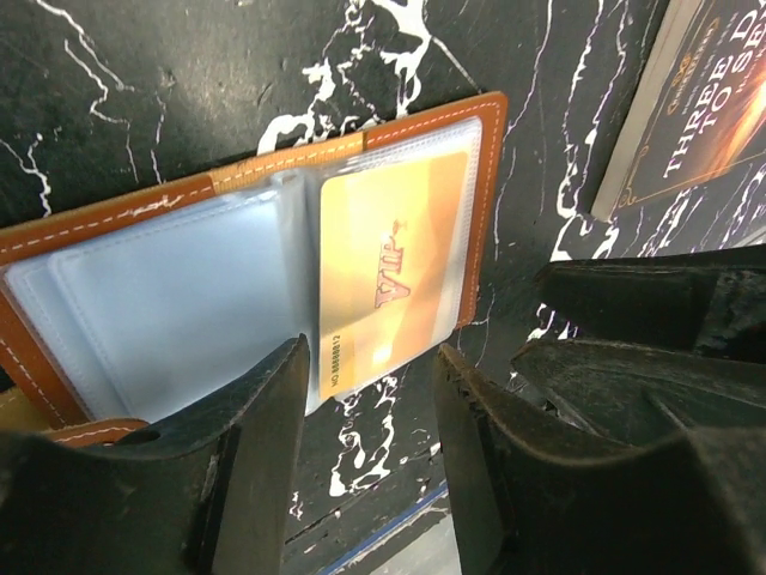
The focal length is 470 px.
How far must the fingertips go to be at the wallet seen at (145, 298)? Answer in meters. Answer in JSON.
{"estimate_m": 0.067}
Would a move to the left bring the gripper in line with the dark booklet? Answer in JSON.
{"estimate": false}
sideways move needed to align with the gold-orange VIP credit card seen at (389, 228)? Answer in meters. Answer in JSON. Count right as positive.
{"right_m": 0.006}
